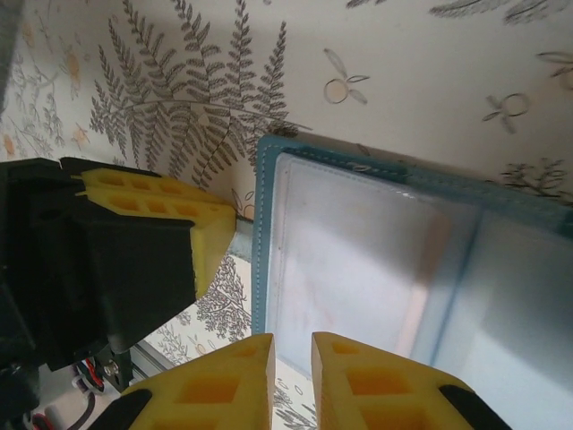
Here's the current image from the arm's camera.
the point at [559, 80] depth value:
8.3 centimeters
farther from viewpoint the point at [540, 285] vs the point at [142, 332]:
The point at [142, 332]
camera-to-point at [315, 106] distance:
12.3 centimeters
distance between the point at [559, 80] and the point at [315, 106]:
6.9 centimeters
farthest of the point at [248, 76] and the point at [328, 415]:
The point at [248, 76]
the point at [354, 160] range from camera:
11.9 centimeters
